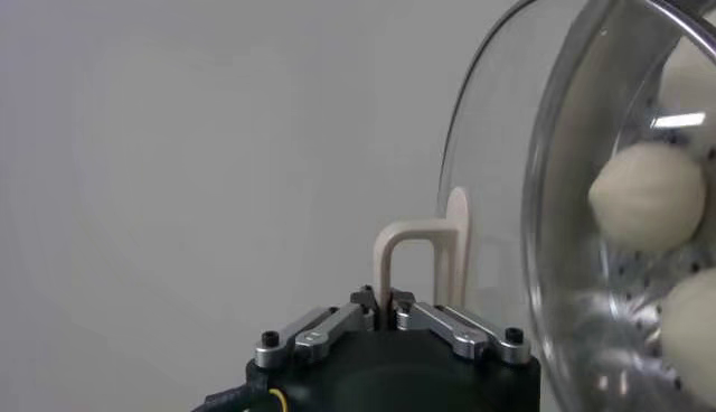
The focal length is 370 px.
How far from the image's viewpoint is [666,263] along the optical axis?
26.9 cm

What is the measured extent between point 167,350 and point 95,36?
0.492 m

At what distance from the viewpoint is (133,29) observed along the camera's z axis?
1.776 feet

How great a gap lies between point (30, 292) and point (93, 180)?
219 mm

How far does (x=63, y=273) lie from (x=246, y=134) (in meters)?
0.382

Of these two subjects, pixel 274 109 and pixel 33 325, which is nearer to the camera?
pixel 274 109

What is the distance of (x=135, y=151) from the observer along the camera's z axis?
0.557 meters

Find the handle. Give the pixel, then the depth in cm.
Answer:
(423, 256), 53.0 cm

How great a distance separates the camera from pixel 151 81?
1.787 feet

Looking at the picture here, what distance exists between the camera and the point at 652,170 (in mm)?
243

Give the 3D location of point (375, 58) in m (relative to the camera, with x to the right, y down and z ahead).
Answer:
(0.023, -0.209, 0.503)

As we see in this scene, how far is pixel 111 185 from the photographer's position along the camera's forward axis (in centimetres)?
56.8

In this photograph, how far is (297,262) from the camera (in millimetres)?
540

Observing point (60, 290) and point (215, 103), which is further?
point (60, 290)

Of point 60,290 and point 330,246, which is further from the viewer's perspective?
point 60,290

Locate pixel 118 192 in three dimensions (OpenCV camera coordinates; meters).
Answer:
(-0.373, -0.031, 0.568)

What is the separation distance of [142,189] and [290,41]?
315mm

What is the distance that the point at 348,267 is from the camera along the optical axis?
534mm
